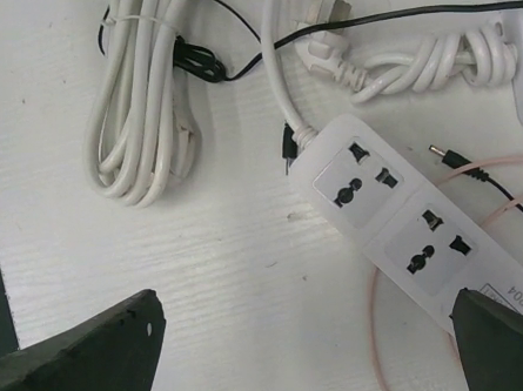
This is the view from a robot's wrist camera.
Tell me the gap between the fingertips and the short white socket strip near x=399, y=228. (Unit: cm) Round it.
12 cm
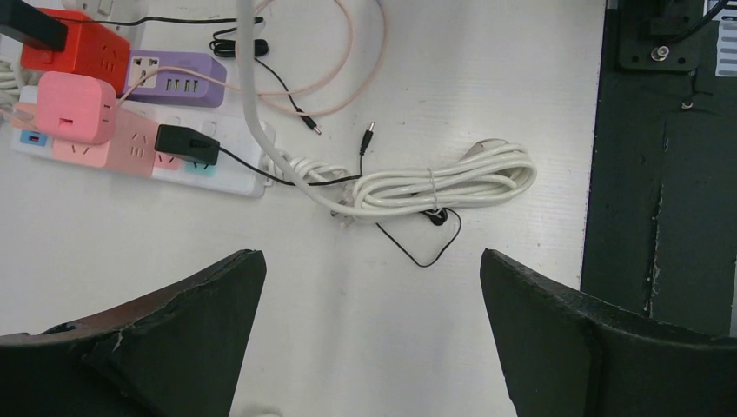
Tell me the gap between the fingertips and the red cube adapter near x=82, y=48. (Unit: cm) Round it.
39 cm
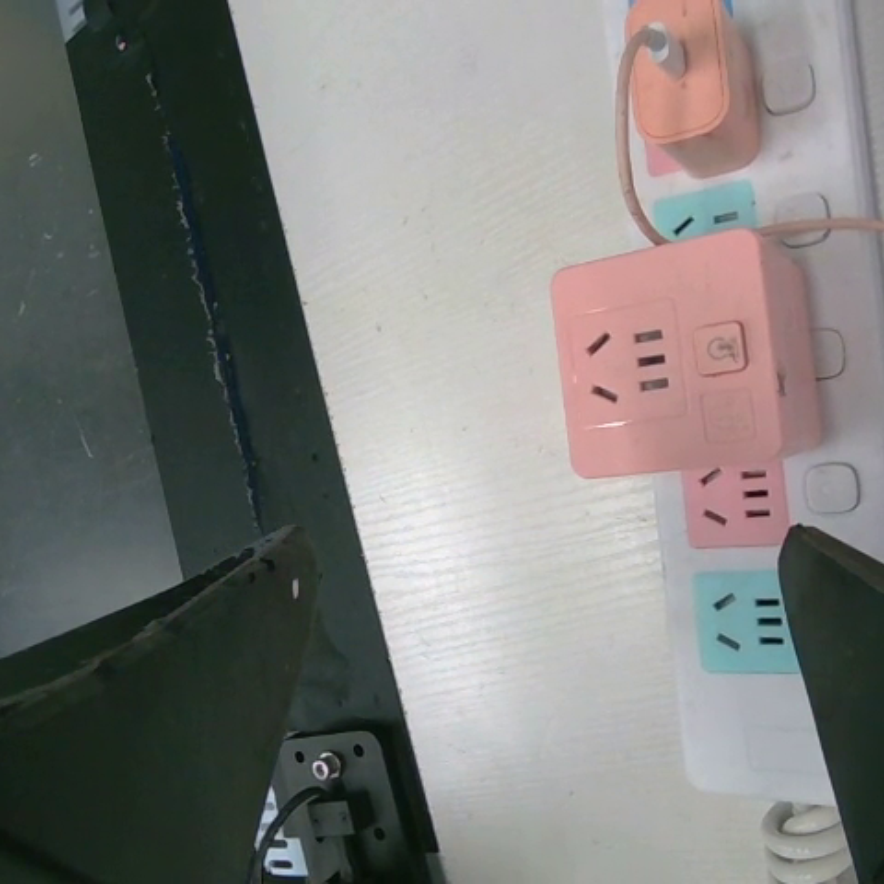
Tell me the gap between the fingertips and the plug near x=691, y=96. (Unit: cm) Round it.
13 cm
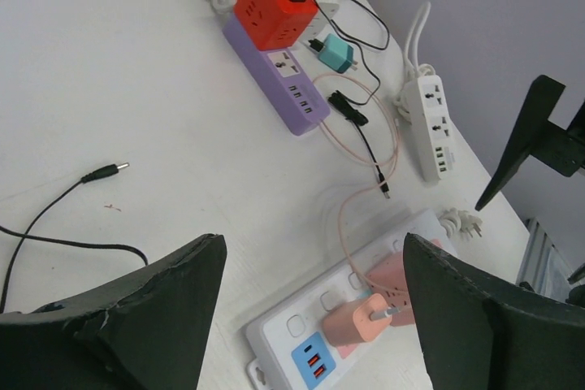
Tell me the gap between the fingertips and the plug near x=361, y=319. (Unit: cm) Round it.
16 cm
